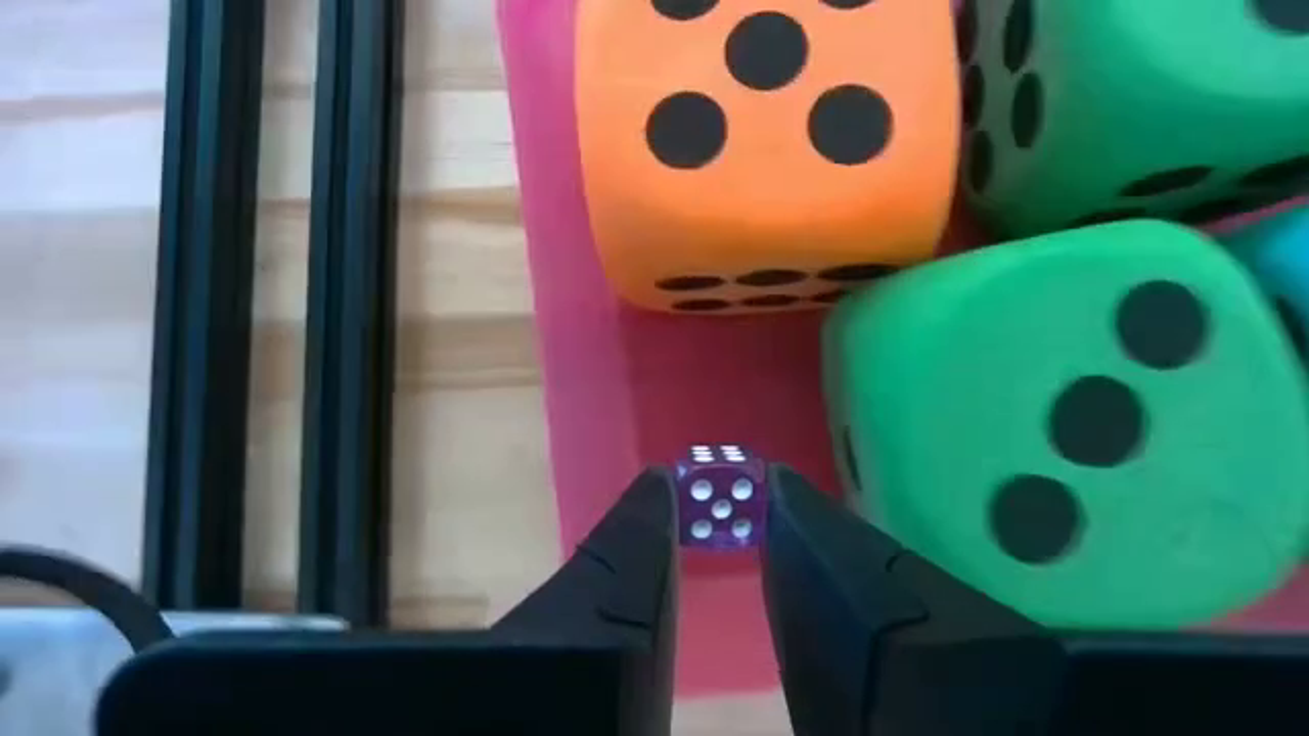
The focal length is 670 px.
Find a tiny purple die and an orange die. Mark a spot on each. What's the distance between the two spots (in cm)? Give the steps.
Tiny purple die: at (720, 471), depth ≈ 10.0 cm
Orange die: at (770, 105), depth ≈ 13.2 cm
Gap in the image plane ≈ 6.9 cm
Depth gap = 13.2 - 10.0 = 3.2 cm
Total distance = √(gap in the image plane² + depth gap²) = √(6.9² + 3.2²) = 7.6 cm
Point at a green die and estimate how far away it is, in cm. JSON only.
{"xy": [1070, 395], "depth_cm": 12.3}
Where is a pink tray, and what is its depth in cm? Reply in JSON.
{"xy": [661, 381], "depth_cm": 21.2}
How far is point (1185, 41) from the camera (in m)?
0.125
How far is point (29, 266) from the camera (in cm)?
24.3
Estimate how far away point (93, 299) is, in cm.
23.6
